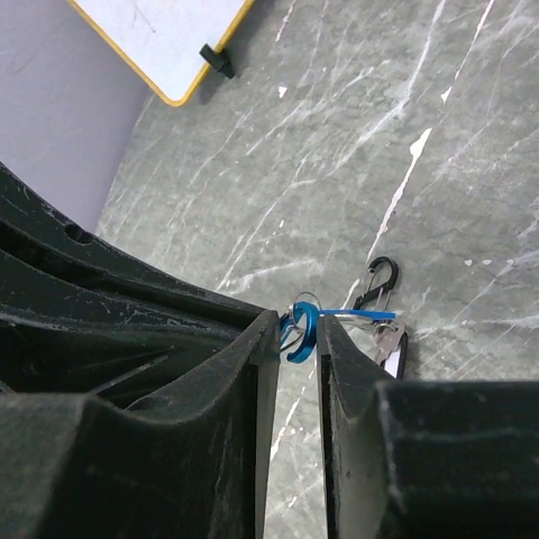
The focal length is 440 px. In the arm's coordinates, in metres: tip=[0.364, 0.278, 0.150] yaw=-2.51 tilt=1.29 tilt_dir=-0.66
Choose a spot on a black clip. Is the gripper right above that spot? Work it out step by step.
Black clip: at (220, 61)
Going straight down, the gripper lands at: (479, 350)
Offset right in the image ≈ -0.230 m
Offset up in the image ≈ 0.313 m
Image right, in the arm's axes = (cos(yaw), sin(yaw)) = (cos(-2.51), sin(-2.51)) = (-0.807, -0.590)
Image up, in the arm's axes = (-sin(yaw), cos(yaw)) = (0.590, -0.807)
Move = offset right × image right + offset up × image up = -0.230 × (-0.807, -0.590) + 0.313 × (0.590, -0.807) = (0.370, -0.117) m
New position = tip + move = (0.364, 0.278) + (0.370, -0.117) = (0.734, 0.161) m
Distance to move = √(0.370² + (-0.117)²) = 0.388 m
Lined up (within 0.02 m)? 0.388 ≥ 0.02, so no
